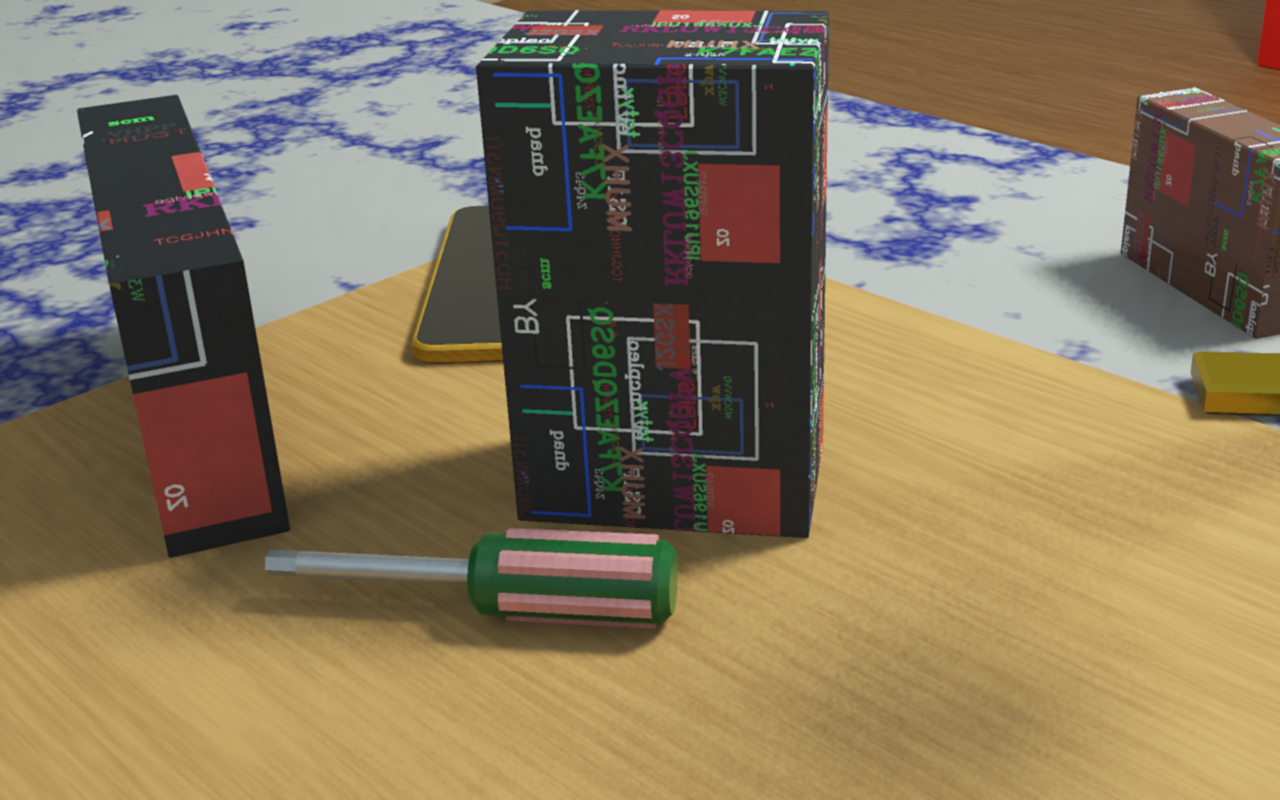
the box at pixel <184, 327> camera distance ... 18.5 inches.
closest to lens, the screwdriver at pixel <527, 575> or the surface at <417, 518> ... The screwdriver at pixel <527, 575>.
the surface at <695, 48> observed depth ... 17.6 inches.
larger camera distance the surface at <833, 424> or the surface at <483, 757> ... The surface at <833, 424>.
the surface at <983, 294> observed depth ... 25.8 inches.
